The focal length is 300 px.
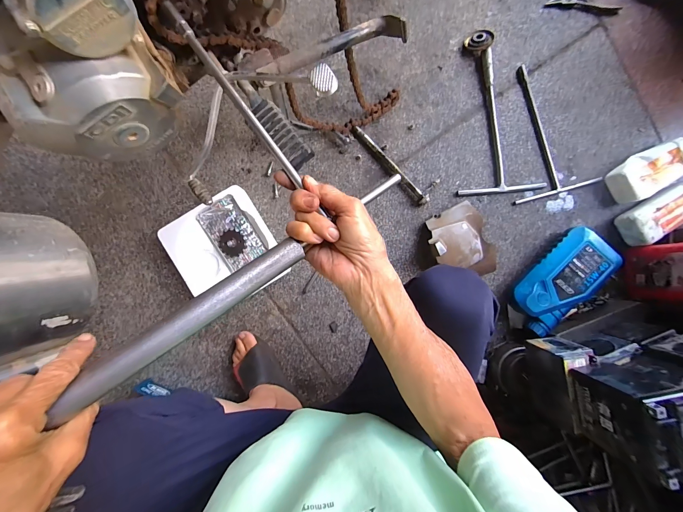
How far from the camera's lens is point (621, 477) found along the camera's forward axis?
2.193 ft

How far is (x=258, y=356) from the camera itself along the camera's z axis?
2.059 feet

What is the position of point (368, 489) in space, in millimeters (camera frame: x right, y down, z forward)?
(23, 201, 254)

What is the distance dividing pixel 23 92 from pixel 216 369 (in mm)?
583

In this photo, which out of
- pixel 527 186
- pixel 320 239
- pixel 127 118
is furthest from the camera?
pixel 527 186

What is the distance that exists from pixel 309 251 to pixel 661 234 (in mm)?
781

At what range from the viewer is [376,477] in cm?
25.9

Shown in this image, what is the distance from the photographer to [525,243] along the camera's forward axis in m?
0.678

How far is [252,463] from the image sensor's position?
31.1 cm

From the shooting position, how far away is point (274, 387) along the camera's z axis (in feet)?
1.961

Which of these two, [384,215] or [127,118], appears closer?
[127,118]

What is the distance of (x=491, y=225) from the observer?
678 mm

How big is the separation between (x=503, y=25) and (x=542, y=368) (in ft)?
2.502

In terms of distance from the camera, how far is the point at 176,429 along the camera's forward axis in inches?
14.54

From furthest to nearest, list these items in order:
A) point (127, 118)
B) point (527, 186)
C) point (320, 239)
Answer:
point (527, 186)
point (127, 118)
point (320, 239)

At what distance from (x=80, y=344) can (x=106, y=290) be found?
0.559m

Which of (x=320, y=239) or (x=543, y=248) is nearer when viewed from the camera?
(x=320, y=239)

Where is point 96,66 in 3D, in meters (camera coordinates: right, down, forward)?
(-0.223, -0.172, 0.269)

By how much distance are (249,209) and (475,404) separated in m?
0.546

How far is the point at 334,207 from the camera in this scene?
10.85 inches

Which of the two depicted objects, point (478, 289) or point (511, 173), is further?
point (511, 173)

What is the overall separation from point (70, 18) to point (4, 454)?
303 mm

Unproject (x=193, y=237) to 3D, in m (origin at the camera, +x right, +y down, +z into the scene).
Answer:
(-0.320, -0.040, 0.640)
